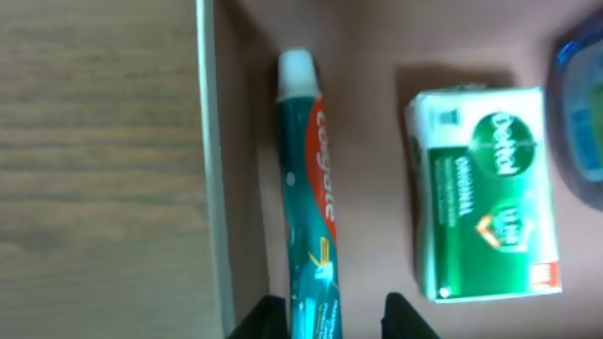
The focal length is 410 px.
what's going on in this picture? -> a dark gripper is reaching toward a colgate tube in what looks like an open drawer, with a green and white dettol box next to it and part of a bluish object at the right edge.
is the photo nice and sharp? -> no, it's rather soft and blurry, though the big lettering can still be read.
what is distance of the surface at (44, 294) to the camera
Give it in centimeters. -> Around 18.9 centimetres.
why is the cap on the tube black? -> it isn't black, the cap is white
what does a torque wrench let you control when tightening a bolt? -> how much turning force you apply
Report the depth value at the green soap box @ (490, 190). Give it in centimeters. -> Around 15.6 centimetres.
